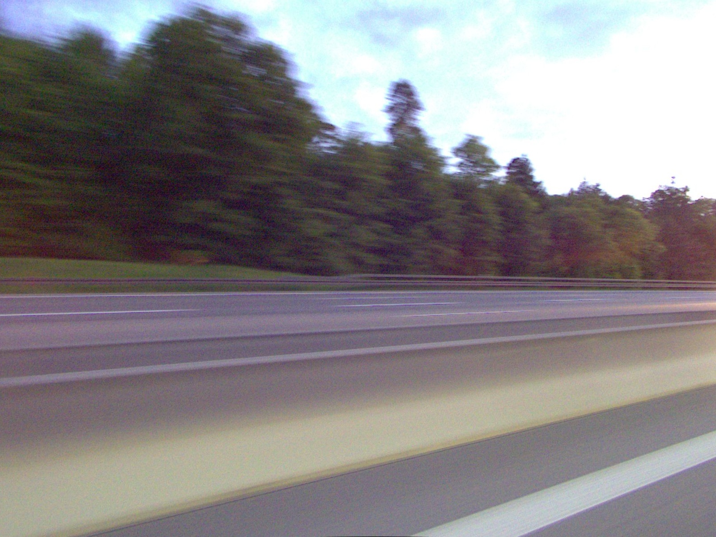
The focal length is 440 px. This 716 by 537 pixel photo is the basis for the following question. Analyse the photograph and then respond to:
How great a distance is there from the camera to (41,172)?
33455 millimetres

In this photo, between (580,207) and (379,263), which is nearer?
(379,263)

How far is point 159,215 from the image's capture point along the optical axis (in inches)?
1367

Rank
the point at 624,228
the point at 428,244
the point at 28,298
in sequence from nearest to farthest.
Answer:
the point at 28,298, the point at 428,244, the point at 624,228

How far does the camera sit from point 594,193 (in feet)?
247

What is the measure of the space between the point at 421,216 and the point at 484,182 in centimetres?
1050

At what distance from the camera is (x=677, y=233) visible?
7678cm

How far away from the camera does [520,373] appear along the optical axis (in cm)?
430

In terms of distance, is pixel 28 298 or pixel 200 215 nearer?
pixel 28 298

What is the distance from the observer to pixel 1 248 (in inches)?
1207

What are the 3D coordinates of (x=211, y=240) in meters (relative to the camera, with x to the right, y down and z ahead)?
(-10.75, -2.01, 33.16)

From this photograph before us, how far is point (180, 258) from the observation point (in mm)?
34295

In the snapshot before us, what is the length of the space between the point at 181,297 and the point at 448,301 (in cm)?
1226

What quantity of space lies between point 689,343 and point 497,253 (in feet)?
149

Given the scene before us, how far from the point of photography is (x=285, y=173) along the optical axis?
36.9 metres

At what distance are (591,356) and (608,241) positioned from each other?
63.2 meters

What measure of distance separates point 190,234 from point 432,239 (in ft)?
77.4

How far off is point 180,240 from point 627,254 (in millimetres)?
63865

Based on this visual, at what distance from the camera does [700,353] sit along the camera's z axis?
6005 mm

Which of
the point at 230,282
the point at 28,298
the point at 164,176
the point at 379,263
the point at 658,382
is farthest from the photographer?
the point at 379,263

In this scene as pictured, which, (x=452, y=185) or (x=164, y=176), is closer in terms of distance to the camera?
(x=164, y=176)

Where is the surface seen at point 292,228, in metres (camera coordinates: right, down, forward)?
(-5.16, -3.08, 35.17)

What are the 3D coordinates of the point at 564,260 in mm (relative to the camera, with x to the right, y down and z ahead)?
(30814, -1209, 64242)
